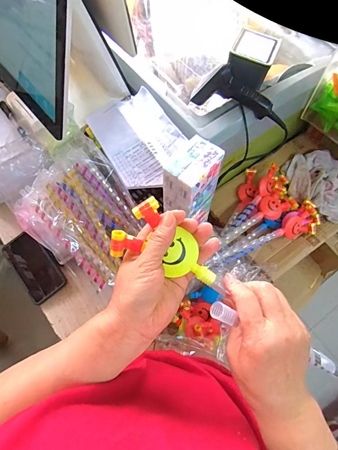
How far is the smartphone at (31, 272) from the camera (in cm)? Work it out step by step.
Edge pixels: (16, 237), (54, 294)
True span across the line of sight ≈ 13.8 cm
Span in pixels = sqrt((54 - 16)^2 + (294 - 237)^2) = 69 px
Focal length ≈ 300 px
Depth = focal length * true span / span in pixels = 300 * 13.8 / 69 = 60.0 cm
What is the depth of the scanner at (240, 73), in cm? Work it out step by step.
Edge pixels: (273, 37), (257, 118)
True span across the line of sight ≈ 16.1 cm
Span in pixels = sqrt((273 - 257)^2 + (118 - 37)^2) = 83 px
Depth = focal length * true span / span in pixels = 300 * 16.1 / 83 = 58.2 cm
